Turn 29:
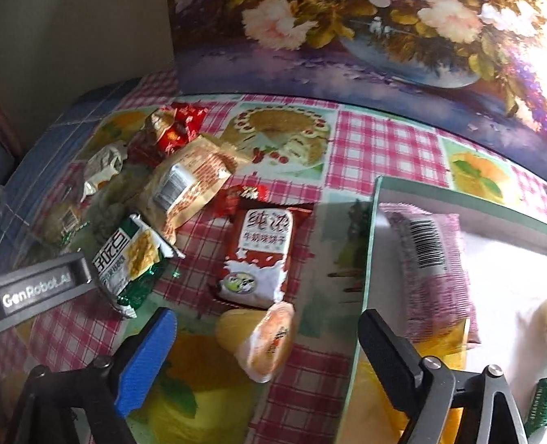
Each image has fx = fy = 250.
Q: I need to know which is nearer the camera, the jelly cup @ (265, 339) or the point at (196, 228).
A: The jelly cup @ (265, 339)
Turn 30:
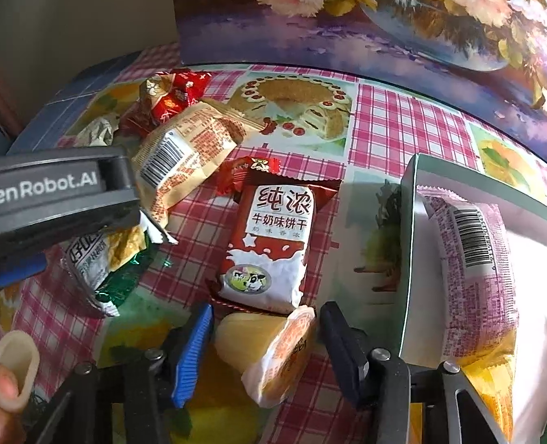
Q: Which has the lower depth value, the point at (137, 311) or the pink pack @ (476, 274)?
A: The pink pack @ (476, 274)
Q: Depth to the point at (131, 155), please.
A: Approximately 7.7in
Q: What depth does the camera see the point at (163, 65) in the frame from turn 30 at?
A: Approximately 11.6in
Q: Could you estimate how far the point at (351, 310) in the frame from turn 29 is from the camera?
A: Approximately 6.0in
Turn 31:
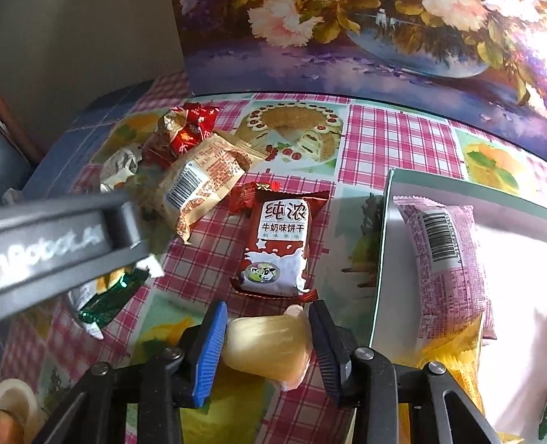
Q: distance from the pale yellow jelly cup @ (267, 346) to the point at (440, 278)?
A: Approximately 4.0in
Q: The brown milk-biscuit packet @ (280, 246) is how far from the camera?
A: Approximately 6.1in
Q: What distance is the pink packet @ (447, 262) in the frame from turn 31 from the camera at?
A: Approximately 4.5in
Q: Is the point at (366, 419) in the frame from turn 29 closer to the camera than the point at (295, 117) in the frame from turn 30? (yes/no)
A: Yes
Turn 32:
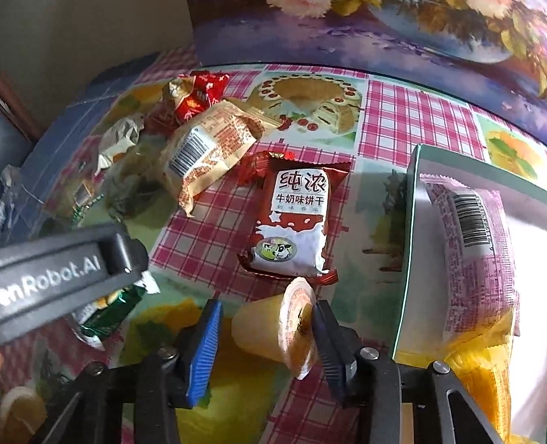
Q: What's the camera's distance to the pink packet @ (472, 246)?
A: Approximately 3.9in
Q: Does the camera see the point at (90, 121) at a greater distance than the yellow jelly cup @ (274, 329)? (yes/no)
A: Yes
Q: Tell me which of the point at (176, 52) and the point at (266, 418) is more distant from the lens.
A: The point at (176, 52)
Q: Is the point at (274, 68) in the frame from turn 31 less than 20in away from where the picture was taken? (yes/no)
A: Yes
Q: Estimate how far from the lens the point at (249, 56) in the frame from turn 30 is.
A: Approximately 9.9in
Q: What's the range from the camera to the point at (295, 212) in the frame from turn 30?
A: Approximately 5.0in
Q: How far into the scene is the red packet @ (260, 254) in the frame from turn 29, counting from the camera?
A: Approximately 6.0in
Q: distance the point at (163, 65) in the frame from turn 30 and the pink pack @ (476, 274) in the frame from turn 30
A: Approximately 16.6in
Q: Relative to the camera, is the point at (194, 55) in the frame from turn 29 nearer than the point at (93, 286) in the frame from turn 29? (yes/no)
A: No
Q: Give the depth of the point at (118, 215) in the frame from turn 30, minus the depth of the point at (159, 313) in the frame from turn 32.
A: -3.1in
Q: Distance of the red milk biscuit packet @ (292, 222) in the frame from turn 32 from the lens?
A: Approximately 5.3in
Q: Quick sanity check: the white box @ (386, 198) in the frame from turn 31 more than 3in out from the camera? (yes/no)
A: Yes
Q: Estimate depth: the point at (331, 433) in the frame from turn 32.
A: Approximately 3.9in
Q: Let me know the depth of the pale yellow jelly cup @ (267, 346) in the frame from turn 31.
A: Approximately 3.9in
